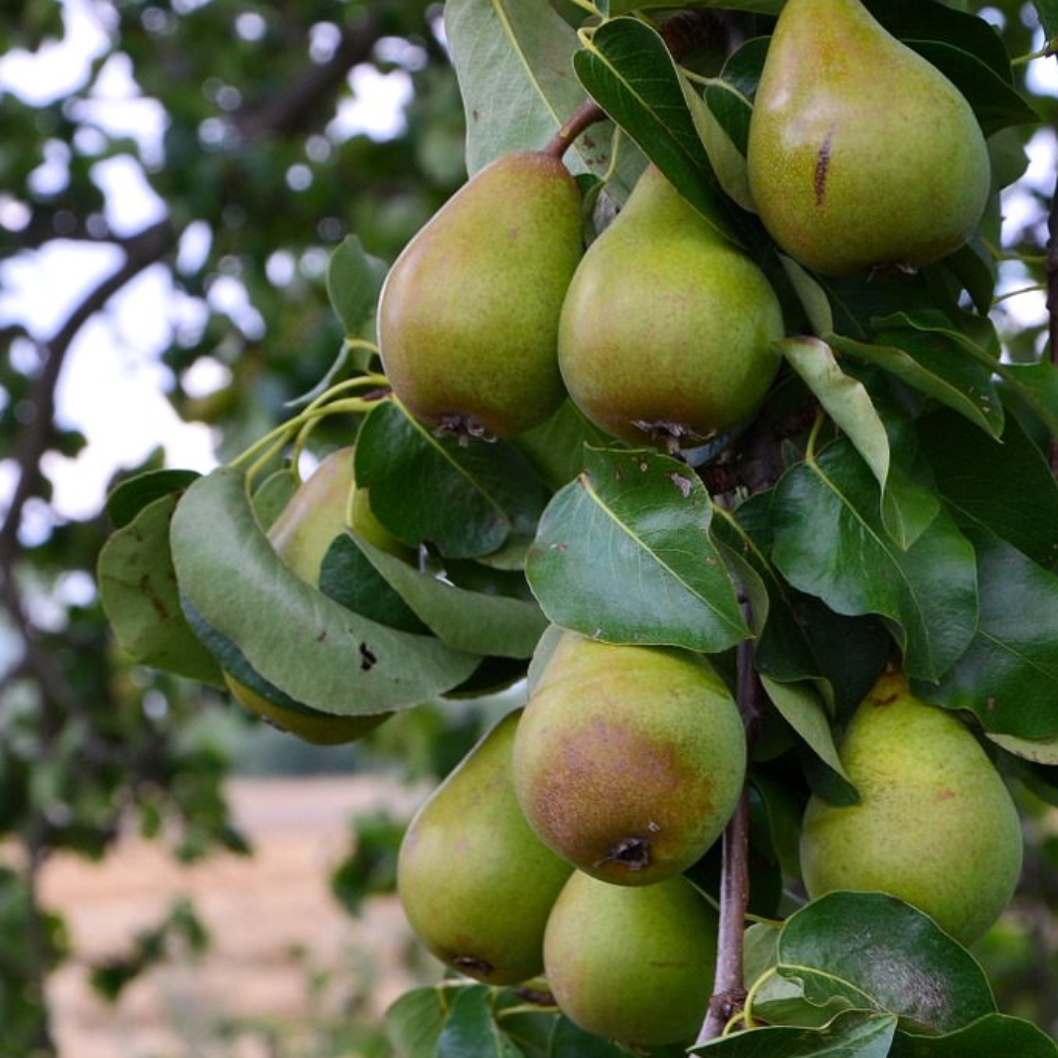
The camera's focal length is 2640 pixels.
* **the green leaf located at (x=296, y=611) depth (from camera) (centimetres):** 68.6
